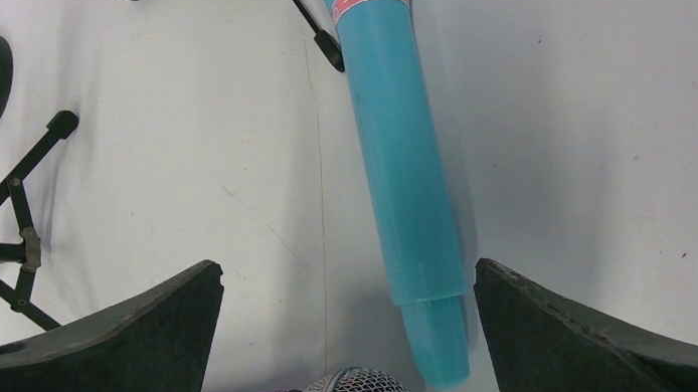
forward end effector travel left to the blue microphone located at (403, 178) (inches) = 1.8
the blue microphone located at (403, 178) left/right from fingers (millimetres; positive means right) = 22
